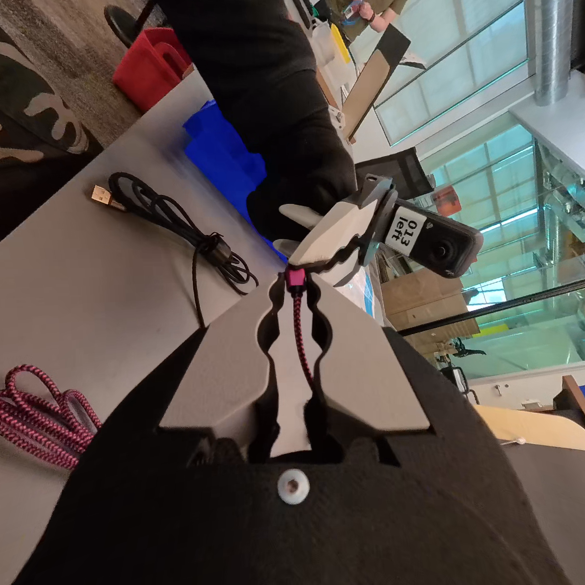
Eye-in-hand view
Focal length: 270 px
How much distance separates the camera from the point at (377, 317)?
82.4 cm, roughly.
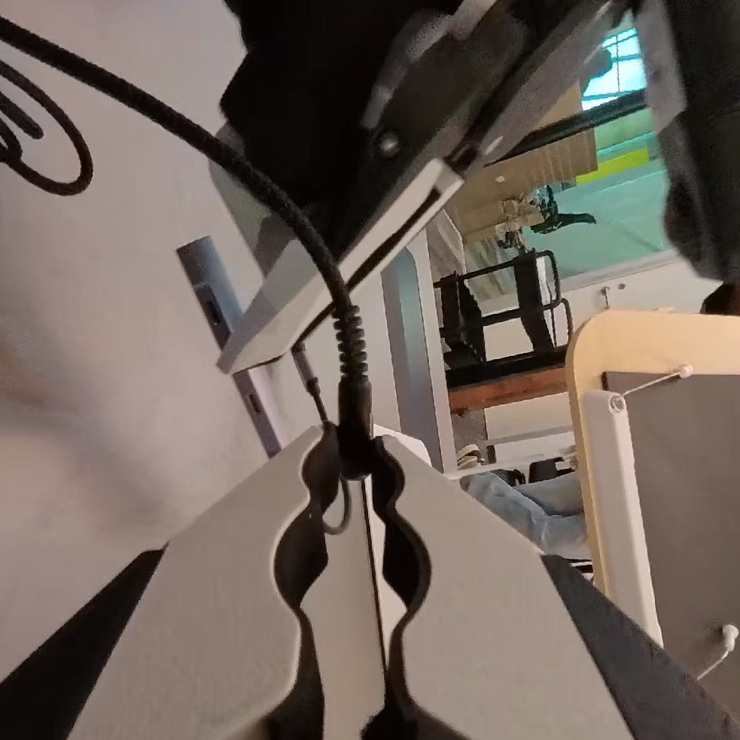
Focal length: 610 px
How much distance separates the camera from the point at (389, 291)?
60.2 cm, roughly.
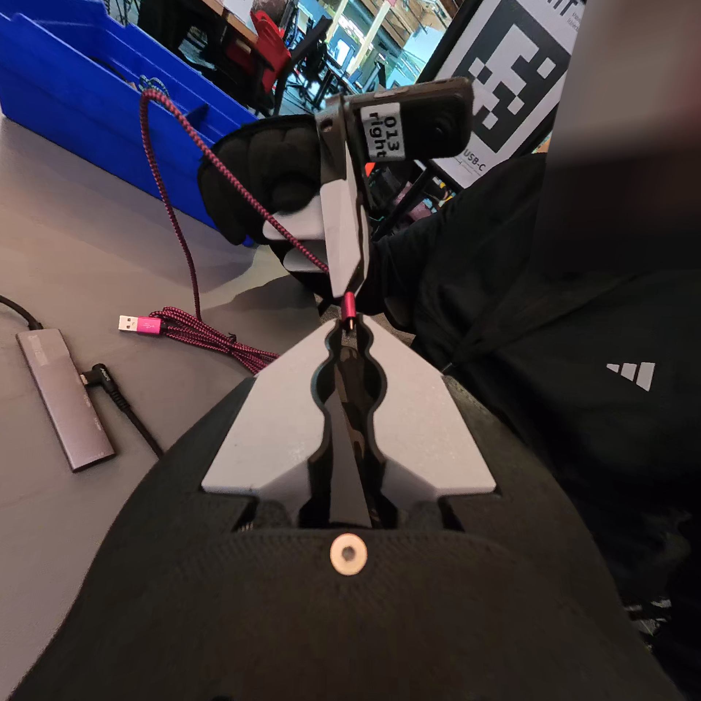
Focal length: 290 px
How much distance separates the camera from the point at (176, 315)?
26.5 cm, roughly.
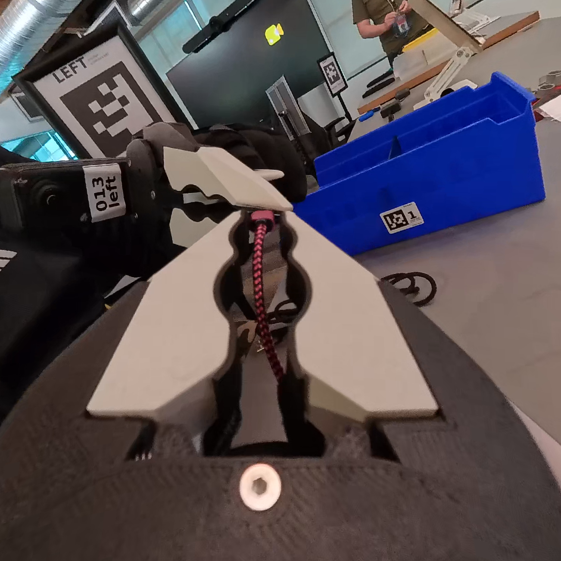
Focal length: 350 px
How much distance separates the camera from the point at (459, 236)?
37.3 cm, roughly.
